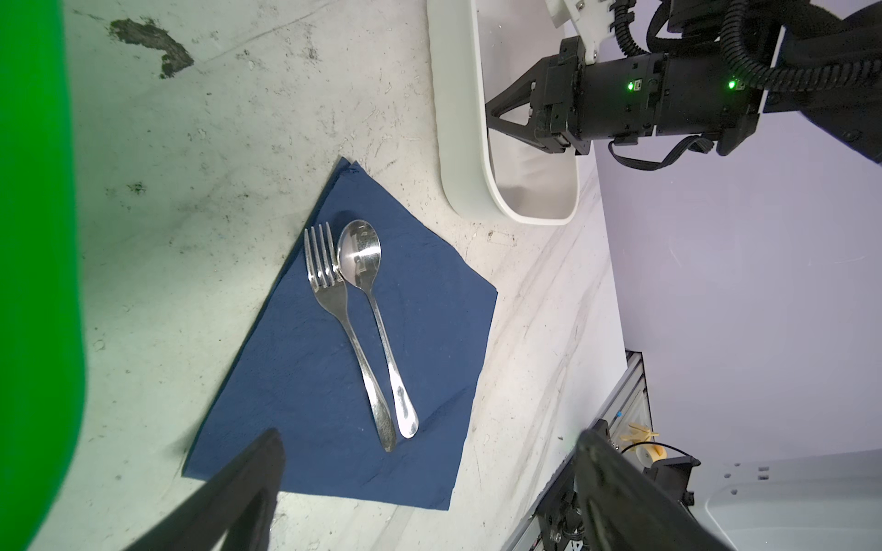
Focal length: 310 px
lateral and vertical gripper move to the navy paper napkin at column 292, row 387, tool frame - left by 8.7 centimeters and down by 6.1 centimeters
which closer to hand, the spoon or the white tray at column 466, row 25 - the spoon
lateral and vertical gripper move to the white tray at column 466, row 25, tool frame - right by 3.0 centimeters and up by 13.8 centimeters
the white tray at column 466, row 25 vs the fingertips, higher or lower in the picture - higher
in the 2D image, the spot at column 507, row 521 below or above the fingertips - below
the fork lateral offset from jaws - left by 7.2 centimeters
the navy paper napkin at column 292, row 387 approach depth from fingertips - 8.4 centimeters
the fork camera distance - 21.0 centimeters
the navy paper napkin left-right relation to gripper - left
